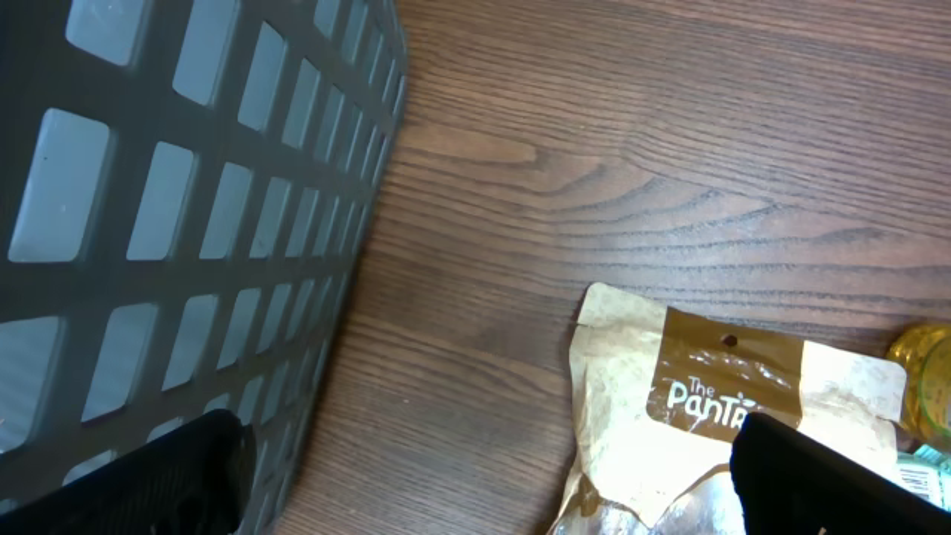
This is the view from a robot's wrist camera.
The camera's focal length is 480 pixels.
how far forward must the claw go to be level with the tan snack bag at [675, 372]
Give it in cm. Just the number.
12.2
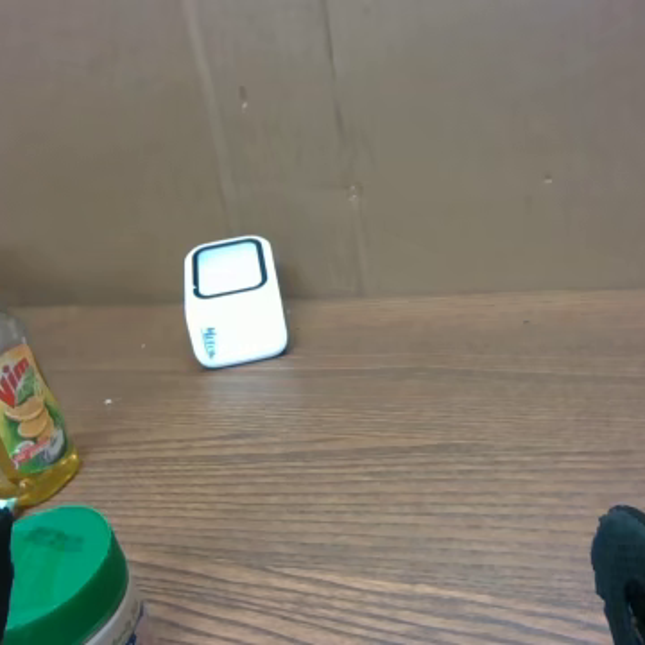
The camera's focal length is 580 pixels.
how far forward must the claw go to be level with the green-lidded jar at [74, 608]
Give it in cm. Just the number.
8.6
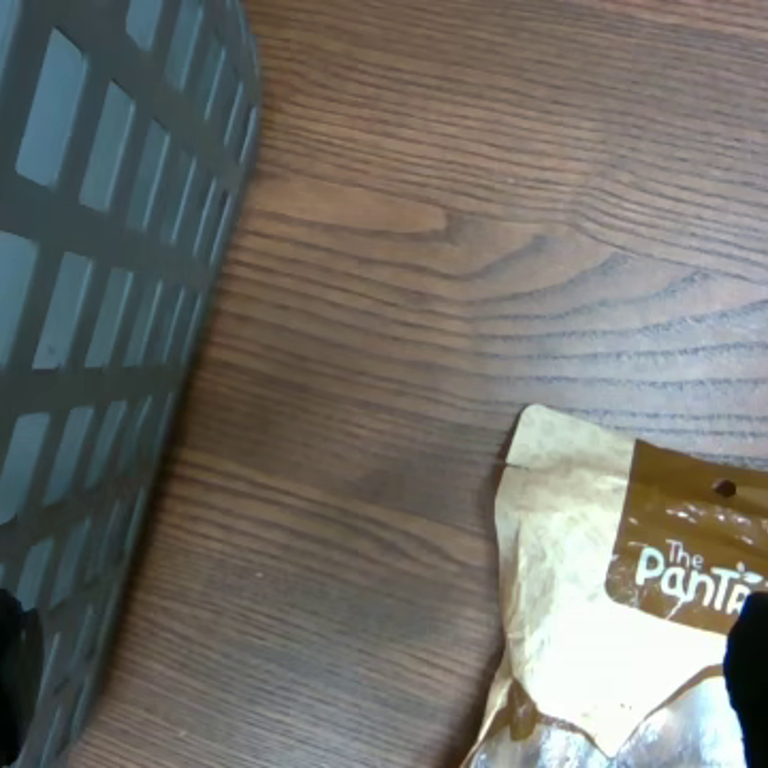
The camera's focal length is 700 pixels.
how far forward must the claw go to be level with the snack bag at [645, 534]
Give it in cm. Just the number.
12.2
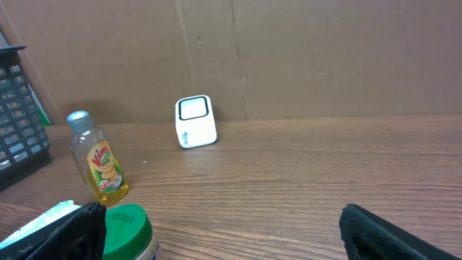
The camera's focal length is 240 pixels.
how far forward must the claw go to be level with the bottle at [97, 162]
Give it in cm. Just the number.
24.8
